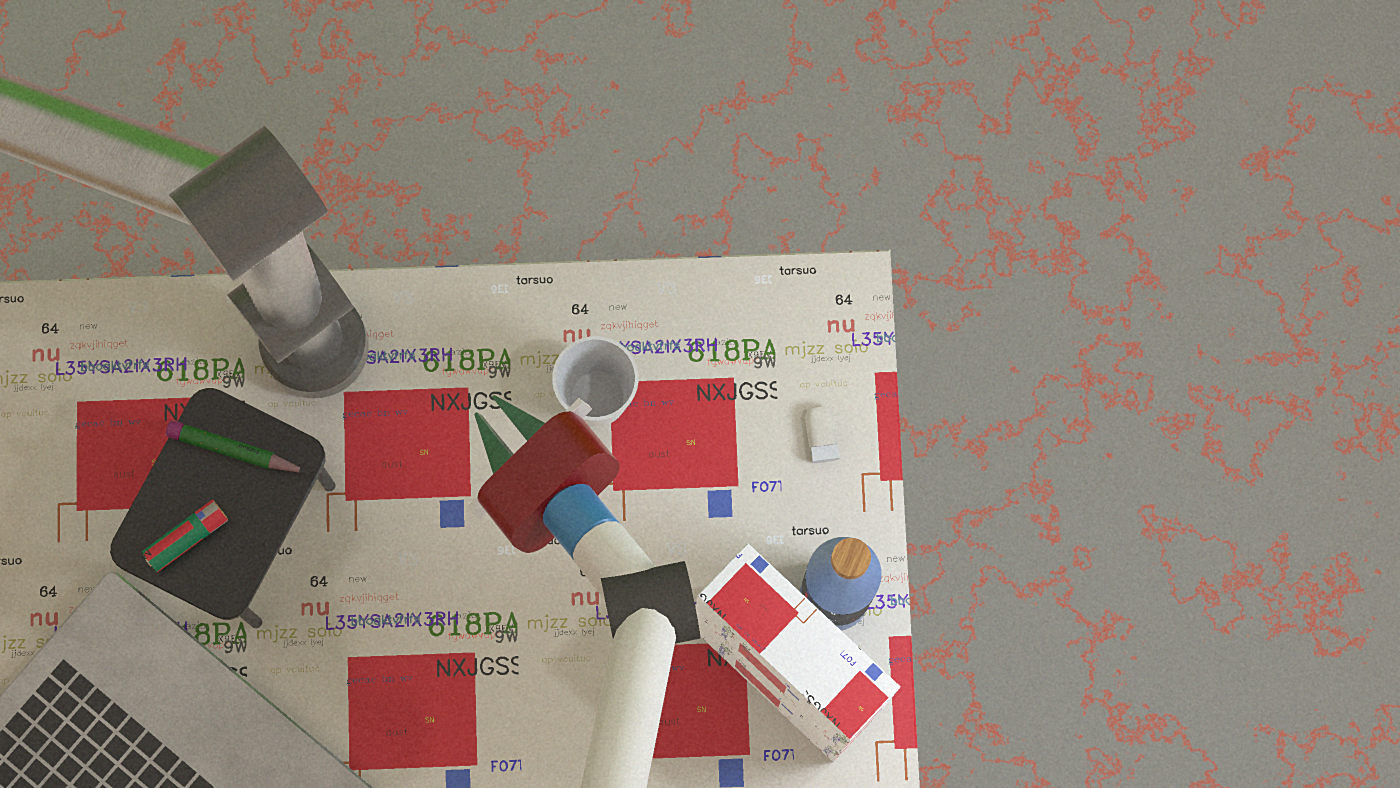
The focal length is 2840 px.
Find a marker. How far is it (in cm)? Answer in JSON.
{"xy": [229, 447], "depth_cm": 228.2}
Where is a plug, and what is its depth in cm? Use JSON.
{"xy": [822, 434], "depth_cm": 242.3}
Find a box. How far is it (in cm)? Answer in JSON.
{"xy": [792, 652], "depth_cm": 217.7}
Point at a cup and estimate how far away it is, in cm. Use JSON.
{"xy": [596, 378], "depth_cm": 244.5}
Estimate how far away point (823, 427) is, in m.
2.424
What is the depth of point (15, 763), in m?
2.365
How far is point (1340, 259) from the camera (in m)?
3.200
